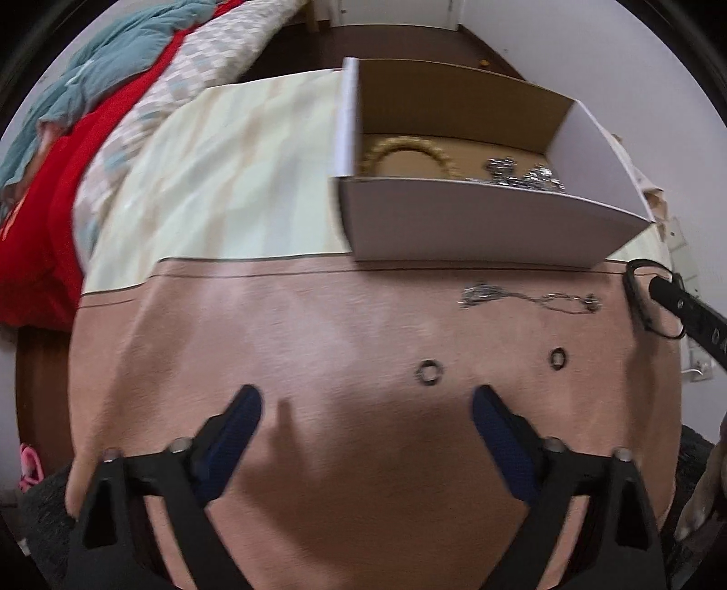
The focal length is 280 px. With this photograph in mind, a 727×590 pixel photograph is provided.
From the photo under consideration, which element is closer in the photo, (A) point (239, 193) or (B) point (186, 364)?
(B) point (186, 364)

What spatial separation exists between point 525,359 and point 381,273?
100mm

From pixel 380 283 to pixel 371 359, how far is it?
1.70 inches

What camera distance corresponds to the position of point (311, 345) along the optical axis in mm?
148

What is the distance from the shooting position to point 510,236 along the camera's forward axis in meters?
0.128

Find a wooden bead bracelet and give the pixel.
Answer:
(404, 148)

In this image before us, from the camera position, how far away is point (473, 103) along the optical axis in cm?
15.6

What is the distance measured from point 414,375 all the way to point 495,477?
0.258ft

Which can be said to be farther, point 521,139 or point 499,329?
point 521,139

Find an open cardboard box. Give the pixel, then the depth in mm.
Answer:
(477, 218), 114 mm

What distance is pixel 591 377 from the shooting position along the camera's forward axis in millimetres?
137

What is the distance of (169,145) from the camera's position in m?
0.203

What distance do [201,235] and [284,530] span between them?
19.4cm

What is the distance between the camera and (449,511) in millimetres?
119

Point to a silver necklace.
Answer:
[522, 297]

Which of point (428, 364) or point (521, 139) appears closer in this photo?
point (428, 364)

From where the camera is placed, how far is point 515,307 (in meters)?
0.152

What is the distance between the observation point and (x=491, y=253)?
0.148m

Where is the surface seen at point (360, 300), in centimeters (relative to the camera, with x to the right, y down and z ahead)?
(-0.3, -0.4, 15.5)

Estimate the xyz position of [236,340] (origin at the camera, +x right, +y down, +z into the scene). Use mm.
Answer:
(-74, 19, 148)
